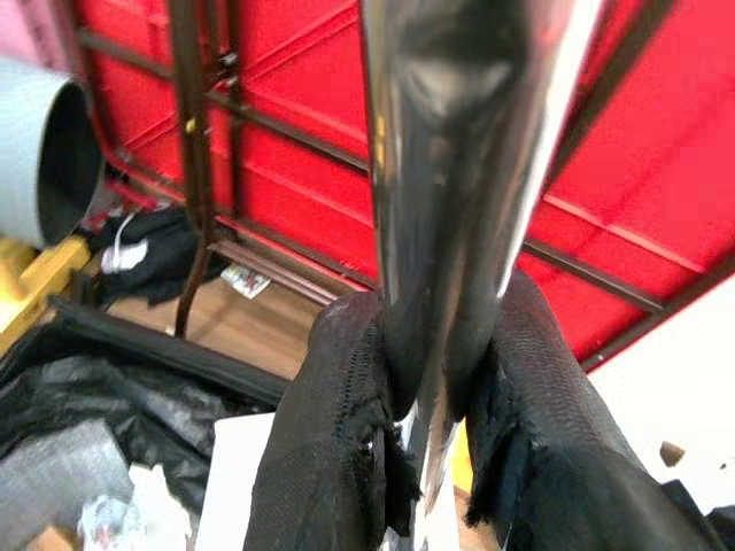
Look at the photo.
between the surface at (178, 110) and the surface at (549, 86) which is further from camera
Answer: The surface at (178, 110)
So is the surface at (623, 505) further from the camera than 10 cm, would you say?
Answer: No
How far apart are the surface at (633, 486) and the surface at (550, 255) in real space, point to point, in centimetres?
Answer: 53.4 cm
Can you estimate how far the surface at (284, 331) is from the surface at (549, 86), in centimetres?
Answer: 88.8 cm
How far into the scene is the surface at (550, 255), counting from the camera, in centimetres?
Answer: 56.4 cm
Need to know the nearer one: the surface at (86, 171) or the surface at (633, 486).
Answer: The surface at (633, 486)
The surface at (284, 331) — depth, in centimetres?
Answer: 90.9 cm
